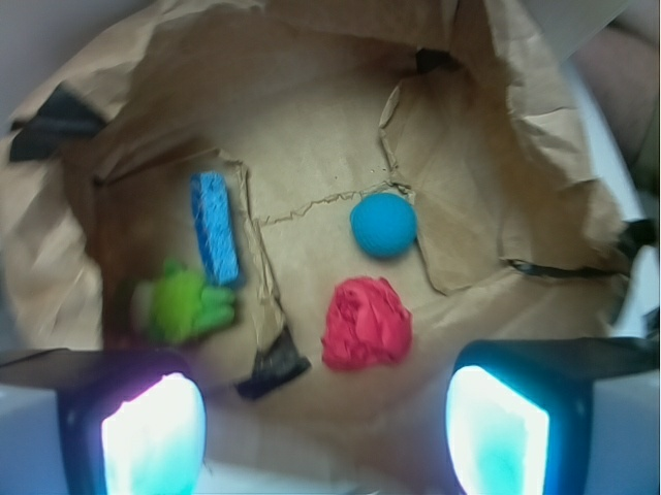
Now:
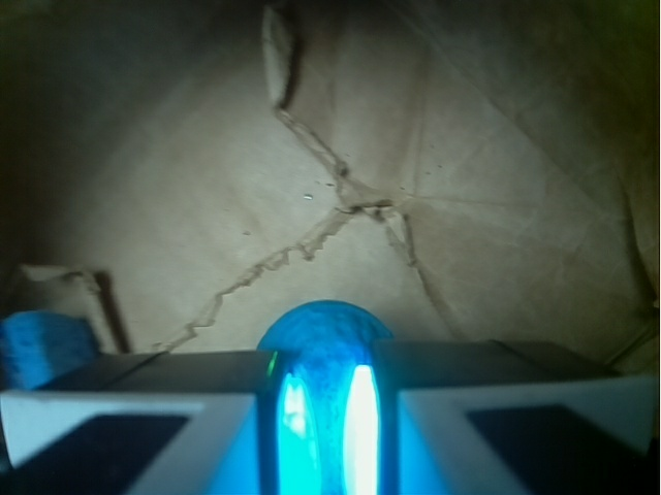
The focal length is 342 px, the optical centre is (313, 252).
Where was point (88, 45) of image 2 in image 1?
[295, 49]
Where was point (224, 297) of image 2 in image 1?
[314, 204]
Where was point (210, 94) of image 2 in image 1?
[340, 101]
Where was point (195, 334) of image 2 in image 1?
[292, 218]
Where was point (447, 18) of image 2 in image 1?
[461, 118]
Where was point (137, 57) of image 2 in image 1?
[313, 66]
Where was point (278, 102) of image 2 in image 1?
[382, 126]
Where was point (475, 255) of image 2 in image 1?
[437, 222]
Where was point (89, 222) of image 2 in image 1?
[245, 138]
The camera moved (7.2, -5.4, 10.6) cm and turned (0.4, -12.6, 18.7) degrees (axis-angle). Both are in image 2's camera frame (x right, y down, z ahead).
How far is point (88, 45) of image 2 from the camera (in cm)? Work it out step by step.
Same point in image 1: (295, 49)
Lens distortion: too large to triangulate
Depth ≈ 10.9 cm
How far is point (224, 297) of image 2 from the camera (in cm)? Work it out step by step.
Same point in image 1: (314, 204)
Lens distortion: small
With the camera's turn undone = (314, 204) rotated by (-0.4, 12.6, -18.7) degrees = (373, 195)
Shift in x = 373 − 224 = 149 px
Pixels from centre = 373 − 313 = 60 px
Depth = (focal length × move right − pixels from centre × move ahead) ÷ shift = (342 × 7.2 − 60 × 10.6) ÷ 149 = (2462.4 − 636) ÷ 149 = 1826.4 ÷ 149 = 12.3 cm
